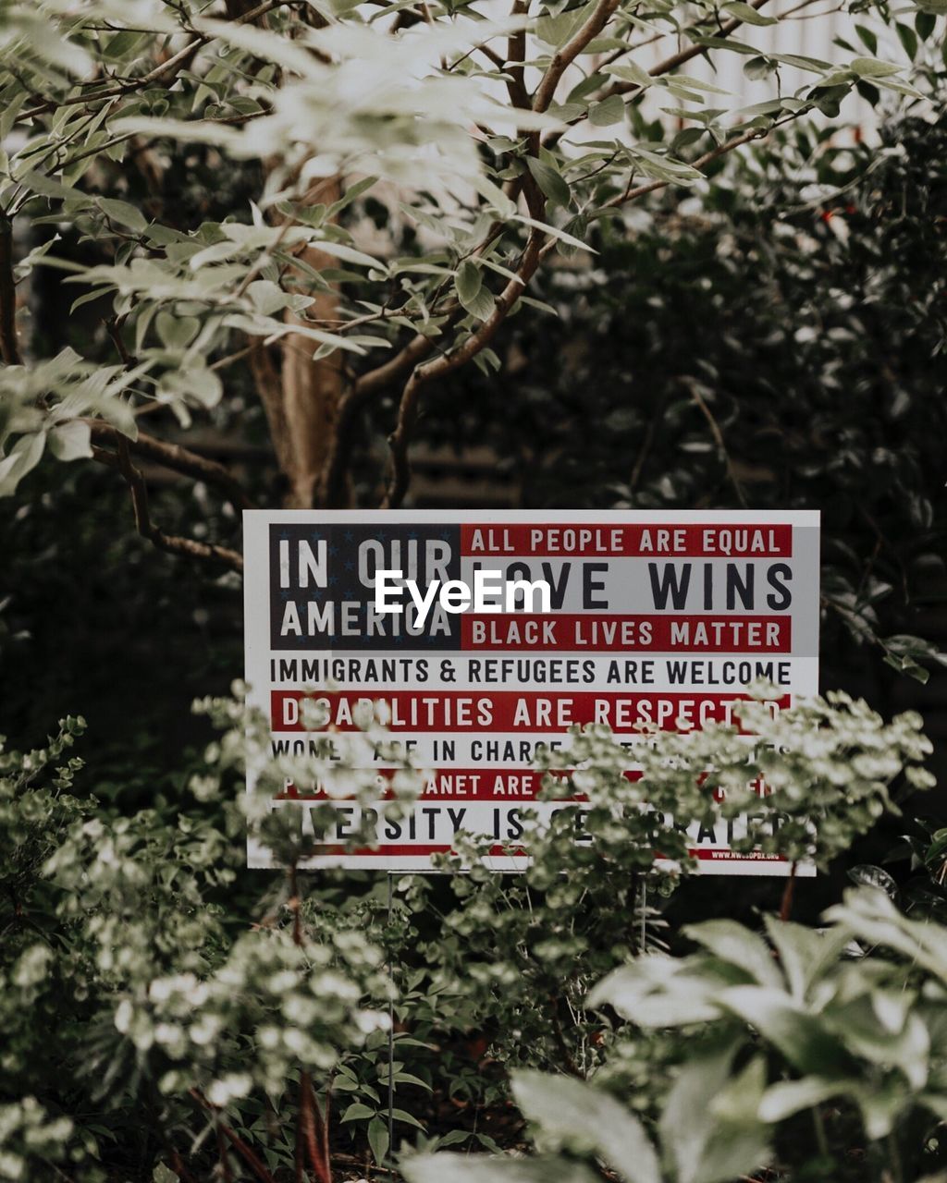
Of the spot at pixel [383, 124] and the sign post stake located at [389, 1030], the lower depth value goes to the spot at pixel [383, 124].
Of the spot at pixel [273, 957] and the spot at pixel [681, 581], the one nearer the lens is the spot at pixel [273, 957].
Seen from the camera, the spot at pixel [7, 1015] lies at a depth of 1.20 meters.
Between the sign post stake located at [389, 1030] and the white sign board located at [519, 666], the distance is 0.40 meters.
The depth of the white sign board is 1.50 meters.
